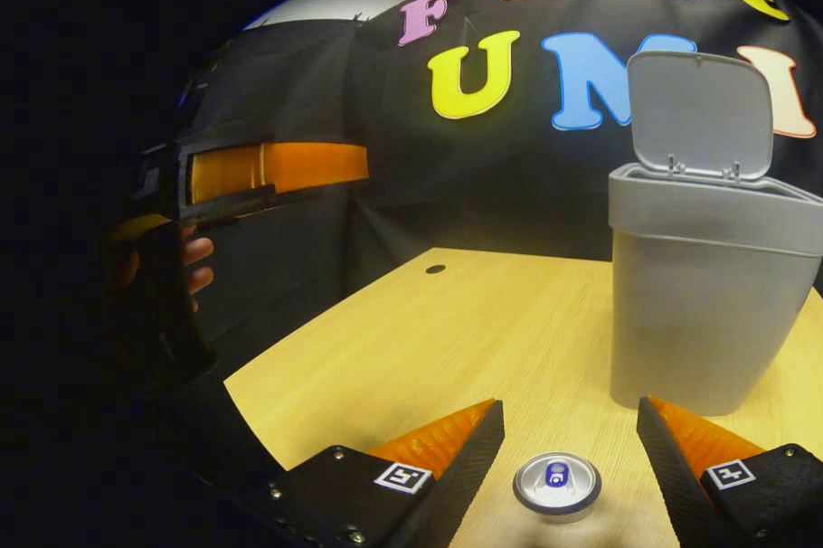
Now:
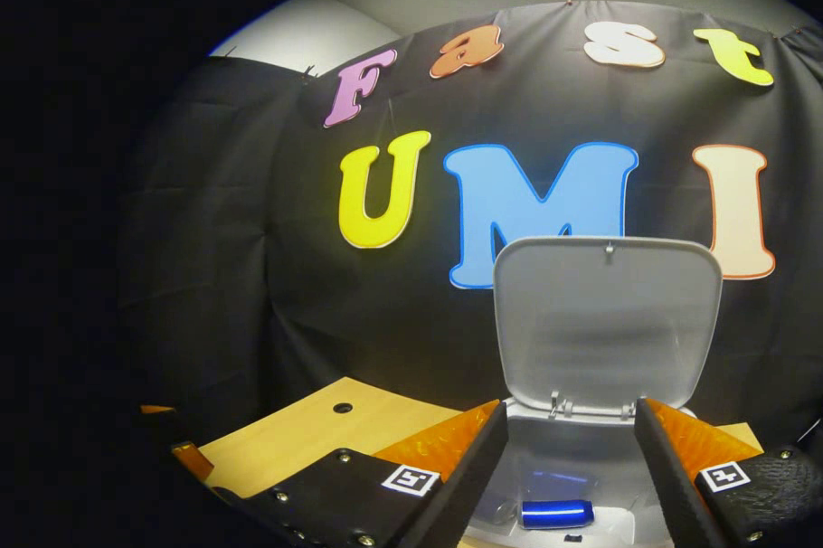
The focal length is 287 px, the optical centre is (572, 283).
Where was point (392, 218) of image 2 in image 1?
[492, 89]
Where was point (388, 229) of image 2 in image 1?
[488, 97]
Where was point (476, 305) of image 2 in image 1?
[574, 150]
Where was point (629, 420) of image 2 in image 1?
[727, 187]
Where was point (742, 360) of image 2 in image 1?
hidden
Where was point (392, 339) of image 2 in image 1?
[487, 195]
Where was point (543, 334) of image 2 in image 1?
[661, 113]
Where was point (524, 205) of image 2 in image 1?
[613, 70]
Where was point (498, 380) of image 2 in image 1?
[593, 217]
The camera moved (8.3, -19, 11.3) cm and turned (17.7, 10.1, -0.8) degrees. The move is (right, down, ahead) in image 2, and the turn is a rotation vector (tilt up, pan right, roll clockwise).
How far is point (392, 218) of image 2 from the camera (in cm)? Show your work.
Match in image 1: (492, 89)
Lens distortion: too large to triangulate
Estimated depth ≈ 49.7 cm
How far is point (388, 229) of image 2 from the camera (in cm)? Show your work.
Match in image 1: (488, 97)
Lens distortion: too large to triangulate
Estimated depth ≈ 50.1 cm
